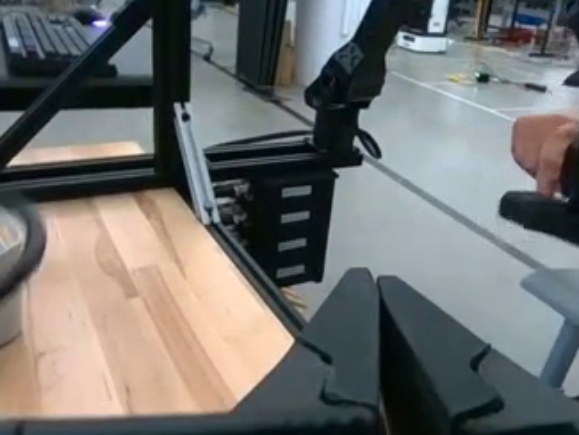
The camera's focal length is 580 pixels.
If you measured from the camera, how much farther would the spot at pixel (408, 97) be than the spot at pixel (8, 66)? [cm] Number only. 384.3
If you measured from the camera, how much farther would the spot at pixel (483, 180) be than the spot at pixel (203, 248)? [cm] Number only. 263.3
If you measured from the camera, how much farther would the spot at pixel (398, 86) be than the spot at pixel (239, 387)? [cm] Number only. 464.7
